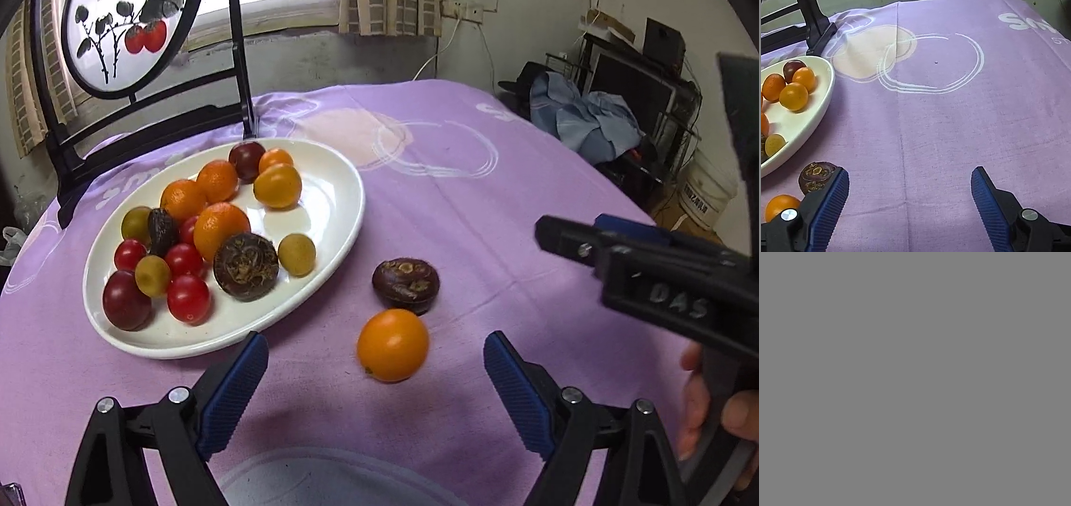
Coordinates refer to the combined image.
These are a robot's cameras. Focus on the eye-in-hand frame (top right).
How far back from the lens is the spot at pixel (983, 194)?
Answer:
103mm
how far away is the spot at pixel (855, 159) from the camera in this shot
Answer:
213mm
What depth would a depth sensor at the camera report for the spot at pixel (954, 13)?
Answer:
390mm
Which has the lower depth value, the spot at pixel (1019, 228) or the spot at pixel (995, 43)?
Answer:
the spot at pixel (1019, 228)
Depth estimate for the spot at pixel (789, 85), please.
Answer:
257mm
